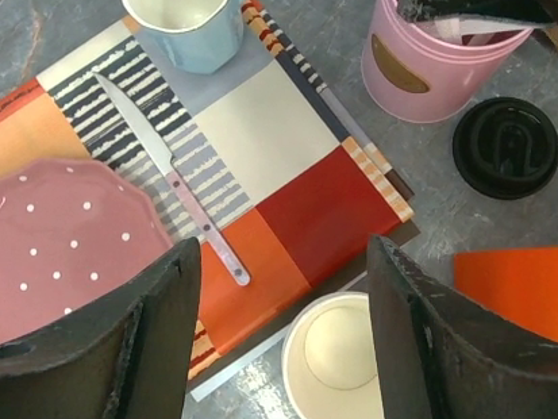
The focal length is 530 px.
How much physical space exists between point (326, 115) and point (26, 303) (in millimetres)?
299

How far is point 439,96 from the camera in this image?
39.2 cm

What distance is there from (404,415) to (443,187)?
0.372m

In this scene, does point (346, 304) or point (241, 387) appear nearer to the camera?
point (346, 304)

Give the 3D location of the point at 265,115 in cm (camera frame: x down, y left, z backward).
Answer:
(-8.3, 1.2, -46.4)

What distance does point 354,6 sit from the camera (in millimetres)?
477

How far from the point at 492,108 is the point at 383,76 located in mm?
110

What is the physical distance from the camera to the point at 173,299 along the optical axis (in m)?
0.115

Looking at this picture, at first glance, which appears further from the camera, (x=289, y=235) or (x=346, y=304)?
(x=289, y=235)

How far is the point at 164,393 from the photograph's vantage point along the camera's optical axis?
0.109 m

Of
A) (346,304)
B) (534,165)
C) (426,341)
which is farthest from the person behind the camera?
(534,165)

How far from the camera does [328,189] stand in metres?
0.451

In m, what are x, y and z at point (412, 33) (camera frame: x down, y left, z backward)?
(-0.108, -0.082, -0.317)

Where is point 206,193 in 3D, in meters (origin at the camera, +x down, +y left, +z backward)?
(-0.014, 0.063, -0.460)

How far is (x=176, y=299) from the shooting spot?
0.388 feet

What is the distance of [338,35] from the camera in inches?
18.67

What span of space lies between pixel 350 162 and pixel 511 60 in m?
0.175

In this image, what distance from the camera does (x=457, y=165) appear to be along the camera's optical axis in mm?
450

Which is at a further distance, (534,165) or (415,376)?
(534,165)

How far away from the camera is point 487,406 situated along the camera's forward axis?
0.062 m

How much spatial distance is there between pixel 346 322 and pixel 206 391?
13.2 centimetres

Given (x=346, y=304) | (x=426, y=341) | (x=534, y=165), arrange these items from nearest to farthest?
(x=426, y=341)
(x=346, y=304)
(x=534, y=165)

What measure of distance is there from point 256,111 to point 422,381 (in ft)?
1.297
